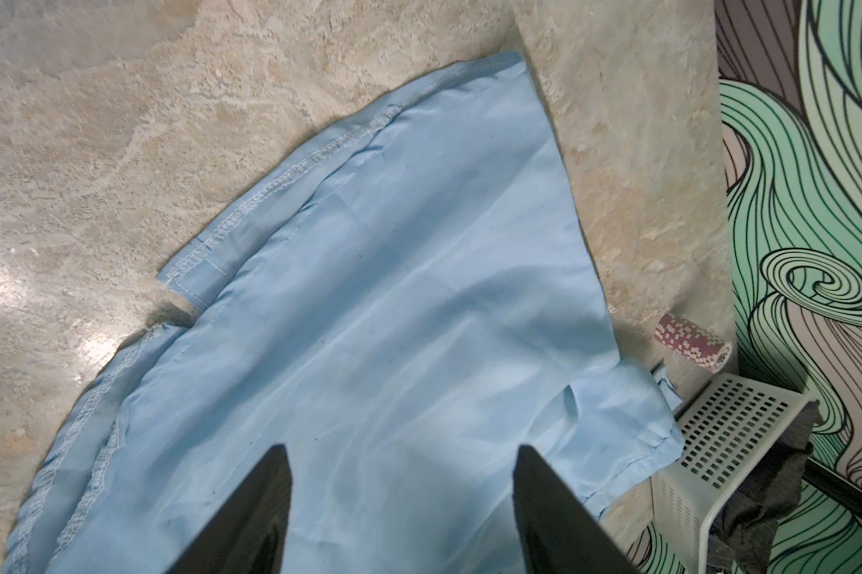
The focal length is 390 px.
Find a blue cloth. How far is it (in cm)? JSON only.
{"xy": [399, 339], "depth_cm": 28.0}
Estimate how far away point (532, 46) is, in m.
0.28
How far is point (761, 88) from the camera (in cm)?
38.8
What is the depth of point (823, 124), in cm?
37.2
